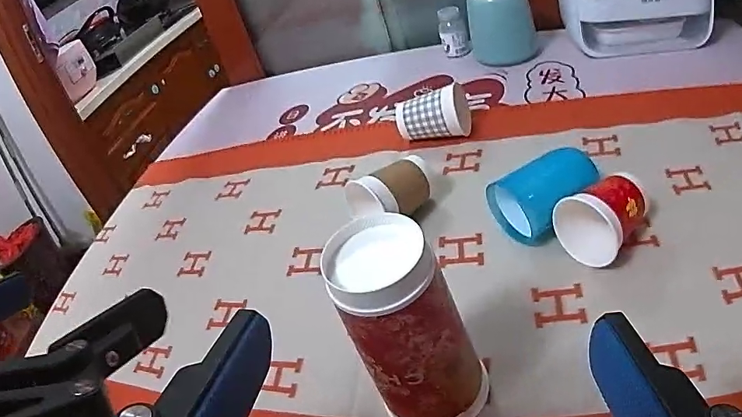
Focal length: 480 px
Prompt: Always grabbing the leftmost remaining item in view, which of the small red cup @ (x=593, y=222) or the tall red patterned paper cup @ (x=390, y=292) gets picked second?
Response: The small red cup

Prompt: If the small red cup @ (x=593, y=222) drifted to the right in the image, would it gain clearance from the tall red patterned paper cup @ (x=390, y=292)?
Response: Yes

